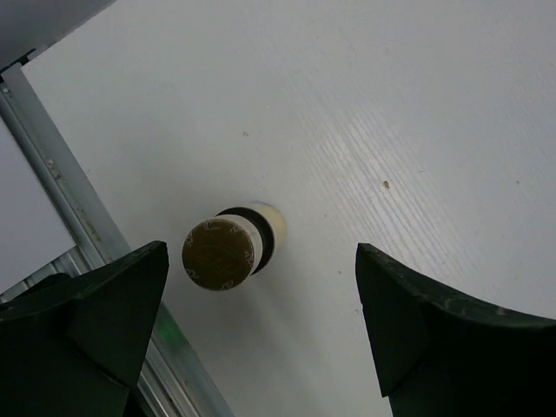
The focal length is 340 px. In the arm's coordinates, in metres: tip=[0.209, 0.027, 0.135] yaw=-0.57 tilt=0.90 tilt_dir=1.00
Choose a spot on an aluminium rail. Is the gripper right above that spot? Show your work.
Aluminium rail: at (83, 221)
Spot straight below the gripper: (259, 250)
Gap right in the image ≈ -0.162 m
Gap up in the image ≈ 0.009 m
Image right, in the arm's axes = (cos(yaw), sin(yaw)) = (cos(-0.57), sin(-0.57)) = (0.842, -0.540)
Image up, in the arm's axes = (-sin(yaw), cos(yaw)) = (0.540, 0.842)
Move = gap right · image right + gap up · image up = -0.162 · (0.842, -0.540) + 0.009 · (0.540, 0.842) = (-0.132, 0.095) m
Target = tip + move = (0.209, 0.027) + (-0.132, 0.095) = (0.077, 0.122) m
Distance to move = √((-0.132)² + 0.095²) = 0.163 m
Lined up (within 0.02 m)? 0.163 ≥ 0.02, so no
